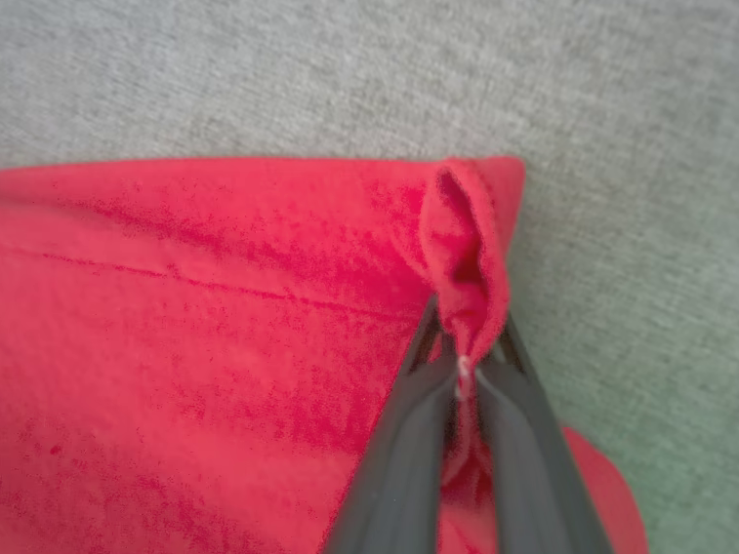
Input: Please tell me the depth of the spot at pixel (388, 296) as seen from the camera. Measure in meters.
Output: Looks like 0.10 m.
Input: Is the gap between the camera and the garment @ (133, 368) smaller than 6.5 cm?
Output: no
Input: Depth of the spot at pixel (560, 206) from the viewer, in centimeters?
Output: It's 9 cm away.
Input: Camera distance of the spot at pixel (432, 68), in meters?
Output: Maybe 0.09 m.
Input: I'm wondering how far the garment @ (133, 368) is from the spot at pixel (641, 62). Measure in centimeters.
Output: 13 cm or so.
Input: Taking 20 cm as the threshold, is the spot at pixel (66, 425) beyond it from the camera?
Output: no
